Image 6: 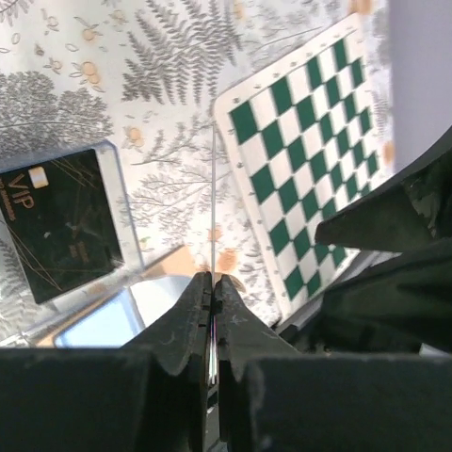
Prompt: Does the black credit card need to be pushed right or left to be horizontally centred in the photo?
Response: right

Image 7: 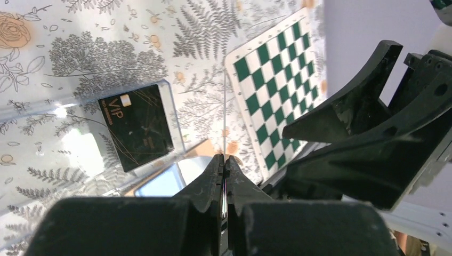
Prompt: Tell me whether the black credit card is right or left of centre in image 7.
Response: left

